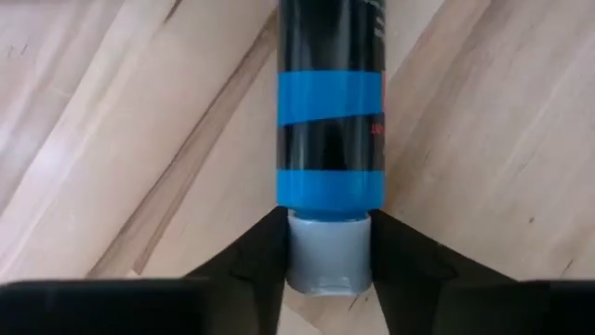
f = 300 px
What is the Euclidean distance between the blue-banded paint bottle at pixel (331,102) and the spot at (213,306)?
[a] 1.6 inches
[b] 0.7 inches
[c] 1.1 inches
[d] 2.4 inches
d
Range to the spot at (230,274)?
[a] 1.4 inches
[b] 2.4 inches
b
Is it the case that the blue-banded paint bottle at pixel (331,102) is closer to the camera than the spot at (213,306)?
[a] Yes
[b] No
b
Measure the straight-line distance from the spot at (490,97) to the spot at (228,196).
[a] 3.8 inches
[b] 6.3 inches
a
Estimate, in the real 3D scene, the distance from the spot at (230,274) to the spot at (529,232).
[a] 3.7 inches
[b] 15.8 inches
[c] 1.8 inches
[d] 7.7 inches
a
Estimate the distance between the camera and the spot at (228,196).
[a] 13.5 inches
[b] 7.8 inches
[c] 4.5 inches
c
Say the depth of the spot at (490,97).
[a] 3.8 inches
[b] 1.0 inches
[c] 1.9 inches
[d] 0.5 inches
a
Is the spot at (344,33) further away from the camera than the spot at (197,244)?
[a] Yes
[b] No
b
